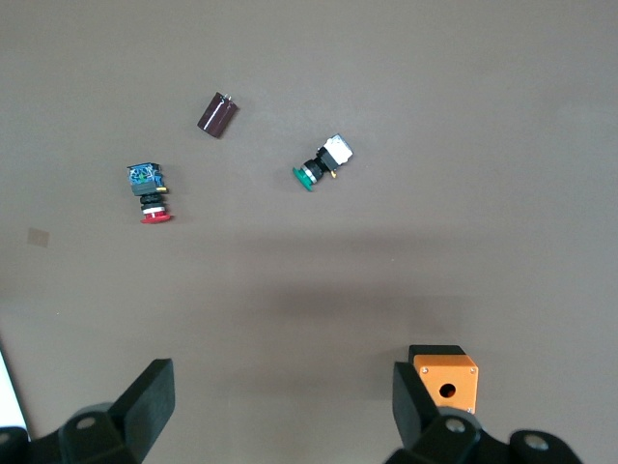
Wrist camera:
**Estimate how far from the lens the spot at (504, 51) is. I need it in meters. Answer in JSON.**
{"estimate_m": 0.48}

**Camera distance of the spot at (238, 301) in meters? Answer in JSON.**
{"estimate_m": 0.54}

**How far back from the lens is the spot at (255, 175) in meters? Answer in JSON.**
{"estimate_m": 0.52}

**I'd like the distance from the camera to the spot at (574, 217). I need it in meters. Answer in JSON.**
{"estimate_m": 0.52}

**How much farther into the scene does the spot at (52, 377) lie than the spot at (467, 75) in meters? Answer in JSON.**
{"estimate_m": 0.08}

